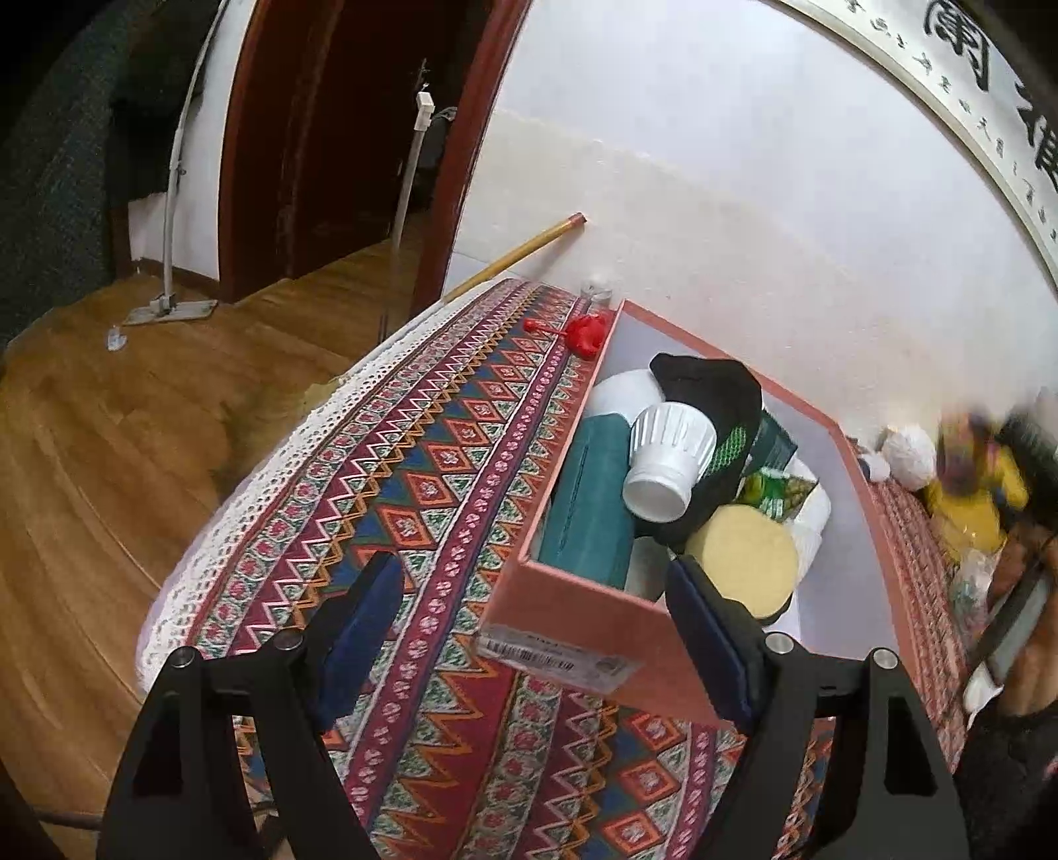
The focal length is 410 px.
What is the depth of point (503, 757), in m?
0.18
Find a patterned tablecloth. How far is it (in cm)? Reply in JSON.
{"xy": [423, 477], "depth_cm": 31.0}
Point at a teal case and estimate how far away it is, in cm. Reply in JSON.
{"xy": [588, 502], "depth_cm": 23.0}
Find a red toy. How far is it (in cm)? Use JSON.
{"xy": [582, 330], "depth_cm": 49.7}
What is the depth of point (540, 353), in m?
0.49
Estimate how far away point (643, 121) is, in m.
0.52
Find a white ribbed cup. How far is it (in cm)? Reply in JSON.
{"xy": [664, 463], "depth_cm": 22.0}
